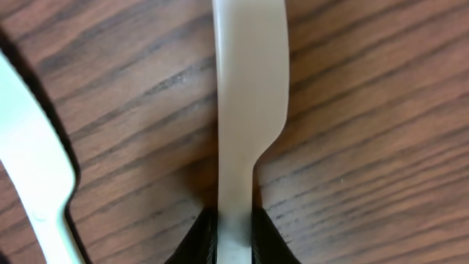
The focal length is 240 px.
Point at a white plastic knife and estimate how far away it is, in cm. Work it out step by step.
Pixel: (249, 103)
Opposite edges: (219, 132), (281, 131)
Size in pixels = √((281 − 219)² + (132 − 131)²) = 62 px
Actual size ≈ 2.1 cm
Distance from the camera = focal length × actual size ÷ size in pixels = 240 × 2.1 ÷ 62 = 8.1 cm
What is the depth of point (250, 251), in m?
0.093
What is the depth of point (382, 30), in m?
0.071
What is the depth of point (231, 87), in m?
0.076
